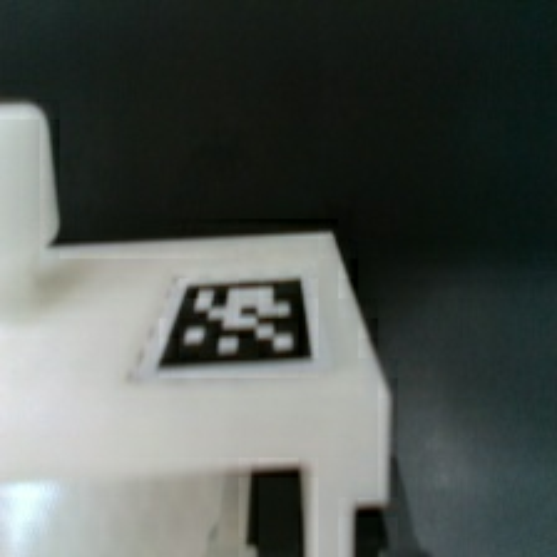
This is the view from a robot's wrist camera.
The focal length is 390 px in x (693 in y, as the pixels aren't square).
the depth at pixel (167, 113) in inches?

3

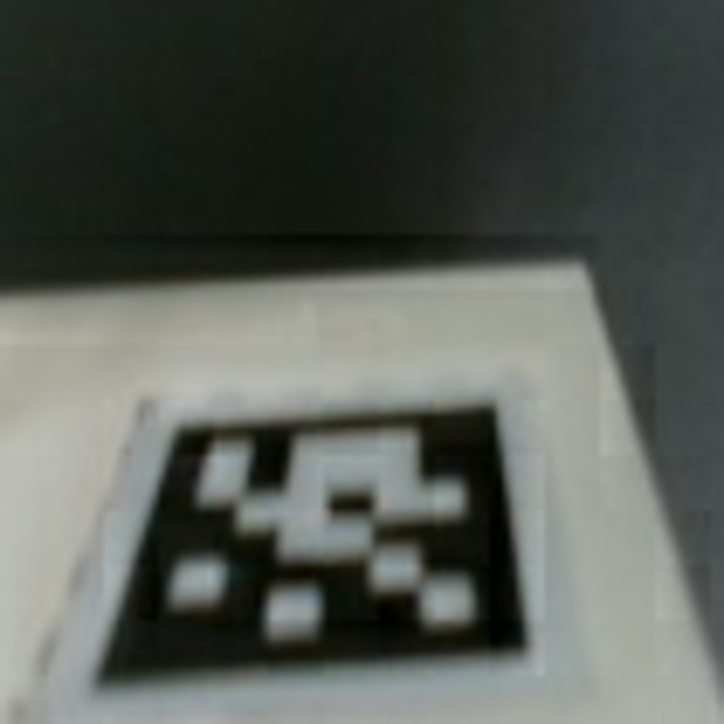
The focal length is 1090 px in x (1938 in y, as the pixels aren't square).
the depth at pixel (341, 58) in inches?

4

